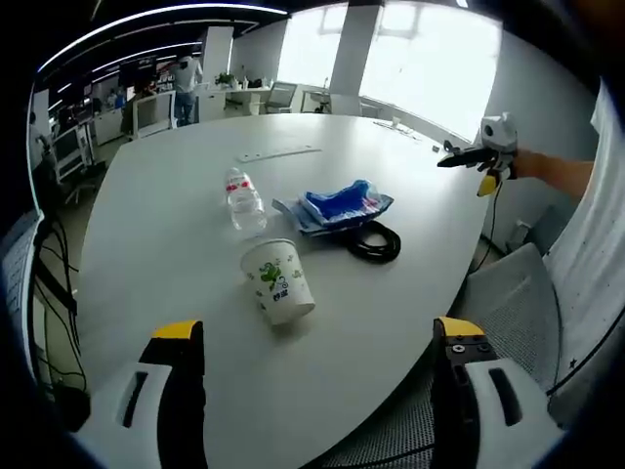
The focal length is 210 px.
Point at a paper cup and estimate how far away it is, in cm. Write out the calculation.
Pixel: (271, 269)
Opposite edges: (263, 243), (293, 319)
Size in the image = sqrt((293 - 263)**2 + (319 - 243)**2) = 82 px
True size ~ 8.8 cm
Distance = focal length * true size / size in the image = 210 * 8.8 / 82 = 22.5 cm
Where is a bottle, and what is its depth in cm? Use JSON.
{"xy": [246, 205], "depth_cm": 30.6}
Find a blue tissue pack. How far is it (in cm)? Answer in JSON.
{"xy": [317, 214], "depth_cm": 30.9}
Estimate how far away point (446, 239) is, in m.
0.407
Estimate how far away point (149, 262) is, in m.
0.231
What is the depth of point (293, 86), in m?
2.246
